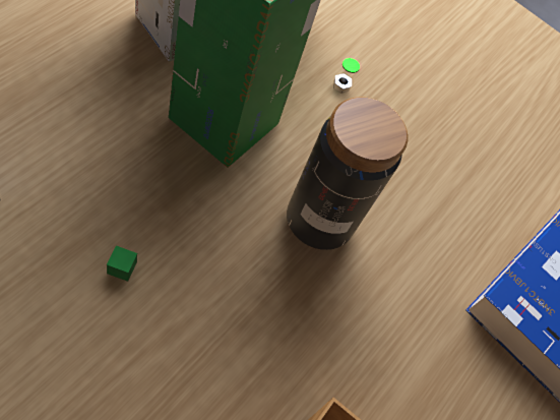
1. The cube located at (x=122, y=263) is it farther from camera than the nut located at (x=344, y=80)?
No
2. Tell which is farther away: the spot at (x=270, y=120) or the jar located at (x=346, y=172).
The spot at (x=270, y=120)
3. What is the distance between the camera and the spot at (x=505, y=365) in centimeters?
About 56.1 cm
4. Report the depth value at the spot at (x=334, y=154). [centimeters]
About 47.1 cm
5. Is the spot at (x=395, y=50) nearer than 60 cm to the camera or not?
No
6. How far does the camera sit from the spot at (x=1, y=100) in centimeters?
About 58.6 cm
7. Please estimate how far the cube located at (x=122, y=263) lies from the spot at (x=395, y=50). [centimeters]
About 38.4 cm
